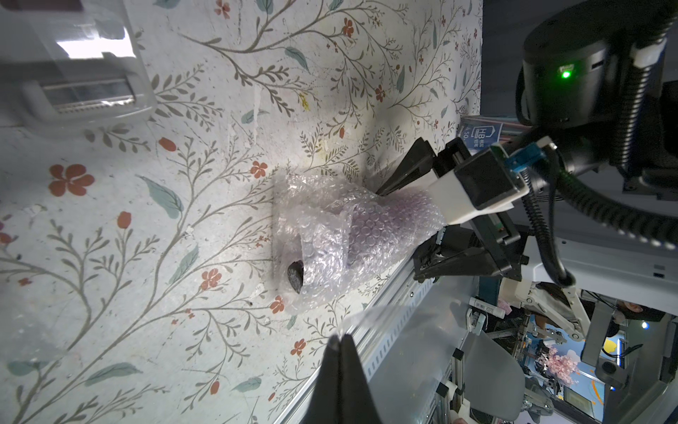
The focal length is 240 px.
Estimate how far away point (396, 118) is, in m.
0.32
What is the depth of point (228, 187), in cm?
18.0
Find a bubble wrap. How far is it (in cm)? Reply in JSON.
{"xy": [342, 228], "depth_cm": 20.6}
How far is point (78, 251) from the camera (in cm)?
12.9
